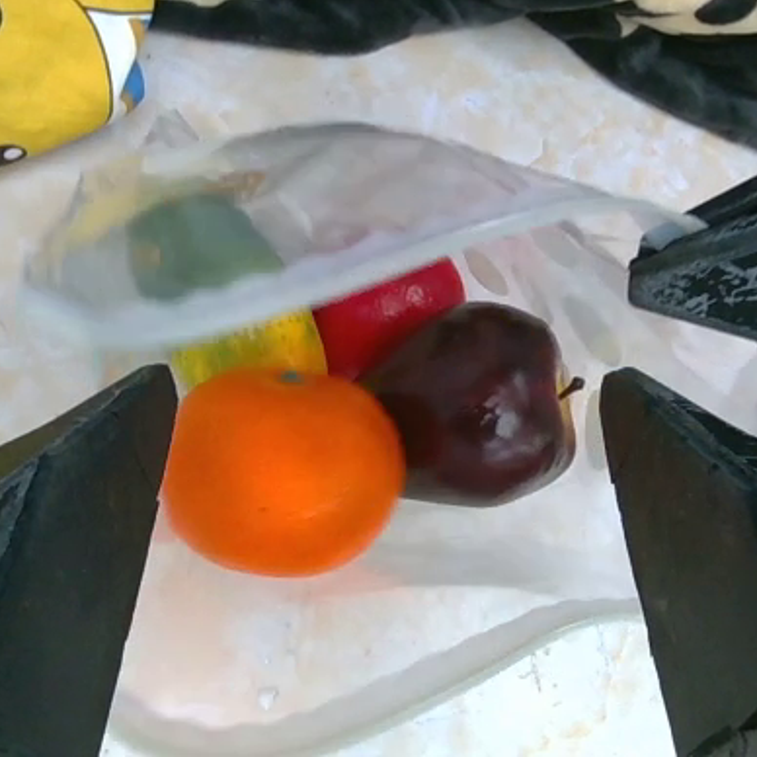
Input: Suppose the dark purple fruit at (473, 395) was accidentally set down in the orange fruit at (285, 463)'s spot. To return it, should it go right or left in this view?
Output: right
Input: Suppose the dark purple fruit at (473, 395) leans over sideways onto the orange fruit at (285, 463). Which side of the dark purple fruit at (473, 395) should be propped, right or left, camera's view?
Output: left
